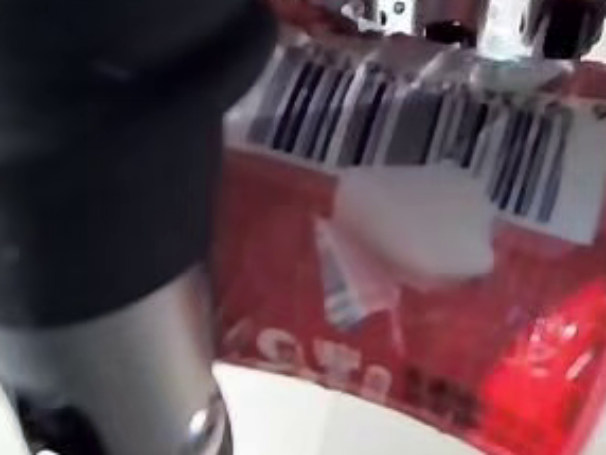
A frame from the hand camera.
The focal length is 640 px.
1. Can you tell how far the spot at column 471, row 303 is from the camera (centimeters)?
about 8.9 cm
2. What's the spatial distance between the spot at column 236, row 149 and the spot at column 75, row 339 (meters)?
about 0.037 m
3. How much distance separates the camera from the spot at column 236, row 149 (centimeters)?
about 9.6 cm
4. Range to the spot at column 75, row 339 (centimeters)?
about 7.1 cm
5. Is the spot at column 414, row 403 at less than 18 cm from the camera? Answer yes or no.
yes
